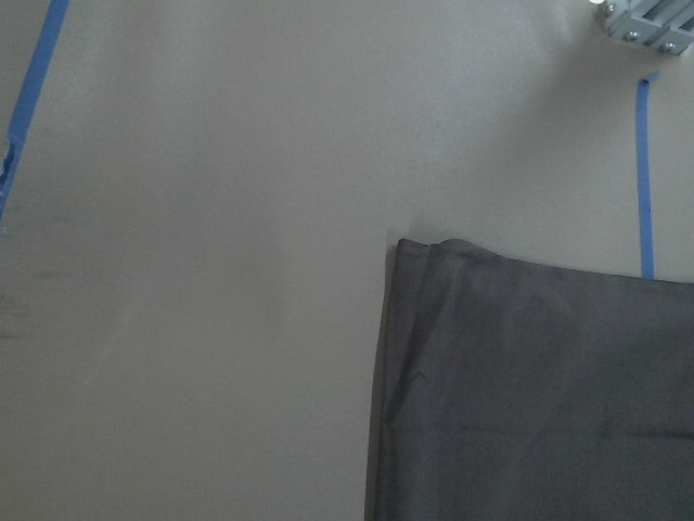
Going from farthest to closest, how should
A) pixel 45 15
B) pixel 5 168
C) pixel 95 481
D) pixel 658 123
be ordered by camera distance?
pixel 658 123 > pixel 45 15 > pixel 5 168 > pixel 95 481

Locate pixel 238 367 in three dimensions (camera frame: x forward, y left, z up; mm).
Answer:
(271, 59, -56)

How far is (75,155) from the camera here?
10.94 inches

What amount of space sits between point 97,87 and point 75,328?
138 millimetres

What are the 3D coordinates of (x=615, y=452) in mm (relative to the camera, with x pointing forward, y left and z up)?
(305, -162, -114)

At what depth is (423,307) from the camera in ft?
0.985

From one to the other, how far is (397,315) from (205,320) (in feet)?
0.356

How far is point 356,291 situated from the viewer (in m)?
0.295

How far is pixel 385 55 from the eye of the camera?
33.7 cm

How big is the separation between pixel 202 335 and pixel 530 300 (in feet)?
0.654

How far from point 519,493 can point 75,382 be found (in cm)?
24.7

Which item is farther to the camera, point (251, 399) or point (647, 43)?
point (647, 43)

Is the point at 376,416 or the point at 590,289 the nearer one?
the point at 376,416

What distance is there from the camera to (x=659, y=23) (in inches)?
14.28

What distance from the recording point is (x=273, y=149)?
0.998 feet

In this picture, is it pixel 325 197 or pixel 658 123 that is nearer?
pixel 325 197

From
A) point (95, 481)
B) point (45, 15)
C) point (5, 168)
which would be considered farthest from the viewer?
point (45, 15)

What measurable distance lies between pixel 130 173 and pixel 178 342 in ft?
0.324

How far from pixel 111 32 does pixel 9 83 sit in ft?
0.209

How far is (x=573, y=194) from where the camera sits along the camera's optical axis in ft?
1.126

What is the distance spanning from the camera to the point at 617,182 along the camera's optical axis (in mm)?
353

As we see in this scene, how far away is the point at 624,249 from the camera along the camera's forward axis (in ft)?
1.121

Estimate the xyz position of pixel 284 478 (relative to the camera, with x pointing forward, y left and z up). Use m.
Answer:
(0.263, 0.033, -0.112)
